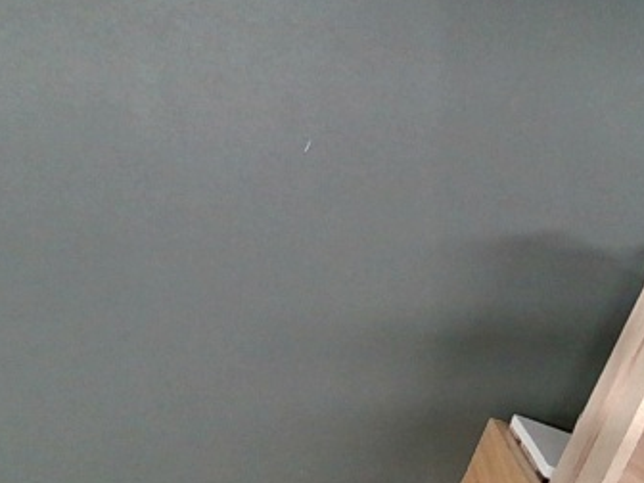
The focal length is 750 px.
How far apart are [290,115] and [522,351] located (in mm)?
254

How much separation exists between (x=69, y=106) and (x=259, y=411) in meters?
0.269

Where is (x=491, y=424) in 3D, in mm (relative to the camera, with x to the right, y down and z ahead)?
(134, 145, 572)

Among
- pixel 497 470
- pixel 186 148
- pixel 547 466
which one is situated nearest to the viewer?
pixel 547 466

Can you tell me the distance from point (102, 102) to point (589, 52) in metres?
0.358

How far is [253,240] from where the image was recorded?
0.567 metres

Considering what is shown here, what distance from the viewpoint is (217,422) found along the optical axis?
1.923 ft

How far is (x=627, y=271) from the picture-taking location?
56.2cm

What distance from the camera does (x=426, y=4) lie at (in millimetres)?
542

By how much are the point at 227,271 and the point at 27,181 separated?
16.1cm

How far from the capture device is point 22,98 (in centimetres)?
55.9

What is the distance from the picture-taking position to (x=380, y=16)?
544 millimetres

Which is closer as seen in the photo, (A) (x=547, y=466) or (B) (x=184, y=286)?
(A) (x=547, y=466)

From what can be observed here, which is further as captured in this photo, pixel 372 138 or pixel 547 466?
pixel 372 138

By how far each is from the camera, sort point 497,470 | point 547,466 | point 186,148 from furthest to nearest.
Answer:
1. point 186,148
2. point 497,470
3. point 547,466

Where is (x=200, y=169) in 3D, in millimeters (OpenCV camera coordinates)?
(-89, -52, 561)

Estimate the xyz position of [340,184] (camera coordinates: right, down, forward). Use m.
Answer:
(0.014, -0.042, 0.560)

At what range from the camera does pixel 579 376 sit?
1.879 feet

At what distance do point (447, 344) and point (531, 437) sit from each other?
9.7 centimetres

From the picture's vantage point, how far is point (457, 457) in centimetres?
58.4

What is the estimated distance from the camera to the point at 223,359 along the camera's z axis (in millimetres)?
579

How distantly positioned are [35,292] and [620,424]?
1.403 ft

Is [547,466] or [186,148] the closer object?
[547,466]
